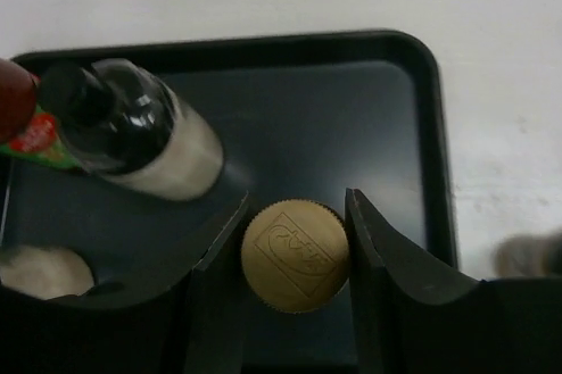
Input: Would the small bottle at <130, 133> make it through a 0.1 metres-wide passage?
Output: Yes.
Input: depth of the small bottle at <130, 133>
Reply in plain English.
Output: Depth: 0.223 metres.
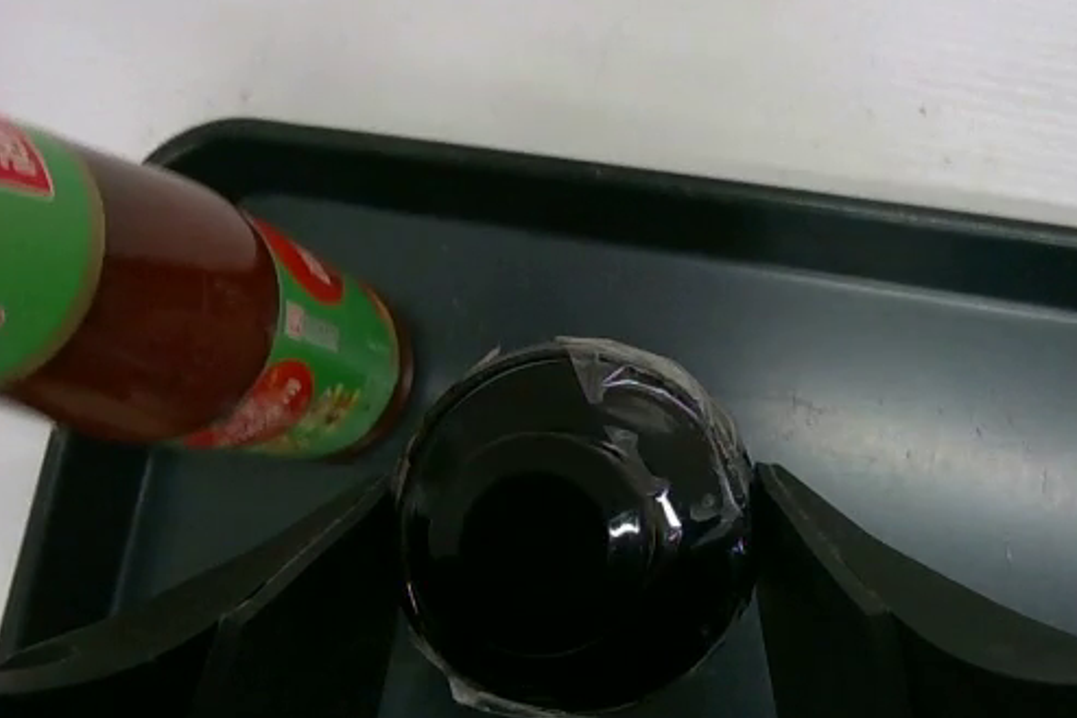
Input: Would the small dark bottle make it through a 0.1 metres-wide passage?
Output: Yes.
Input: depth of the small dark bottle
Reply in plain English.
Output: Depth: 0.123 metres.
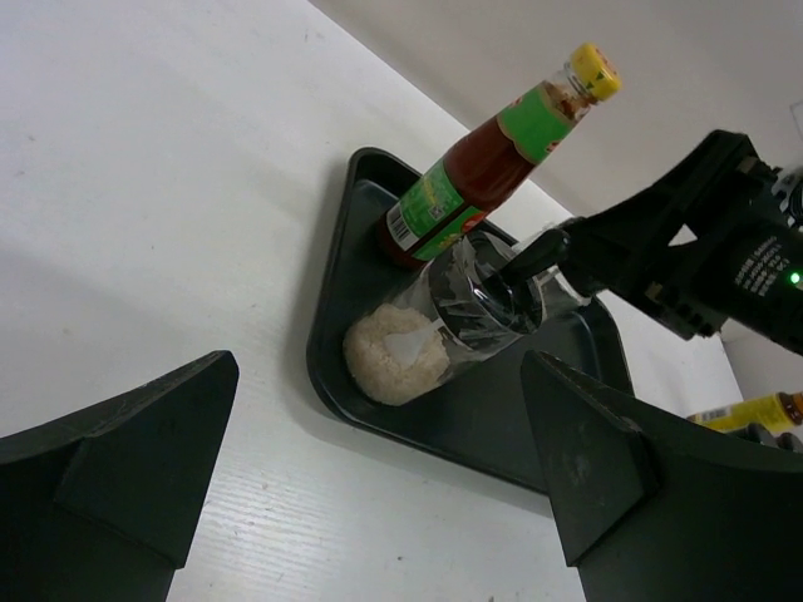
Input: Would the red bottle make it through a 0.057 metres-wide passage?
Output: Yes.
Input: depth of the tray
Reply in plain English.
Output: Depth: 0.353 metres.
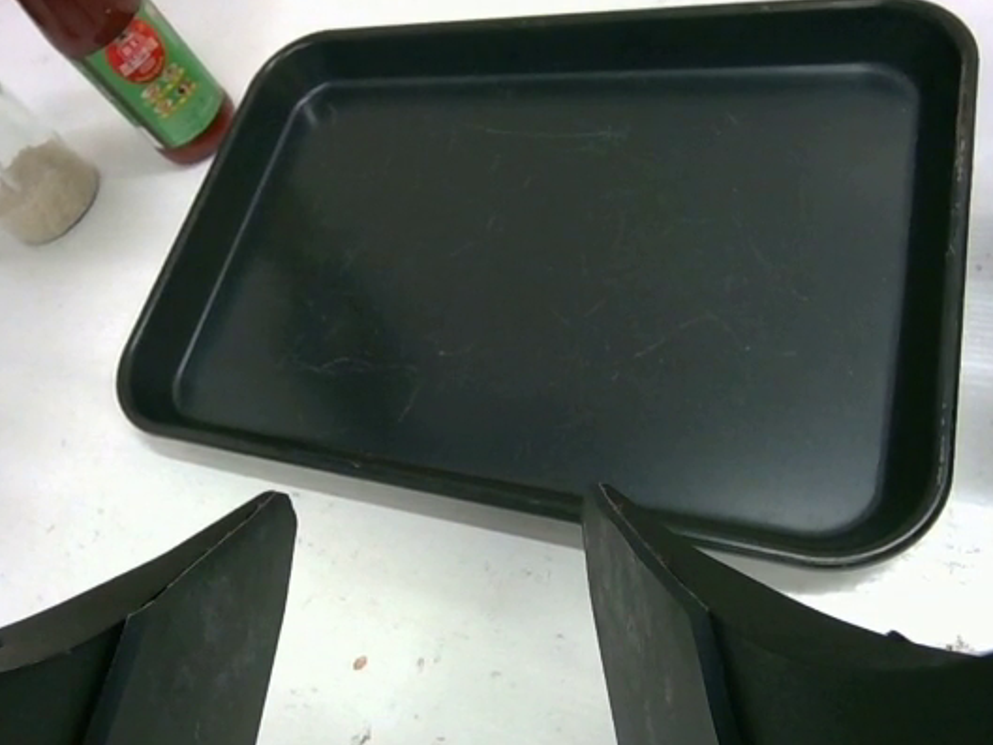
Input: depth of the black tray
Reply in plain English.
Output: Depth: 0.331 metres.
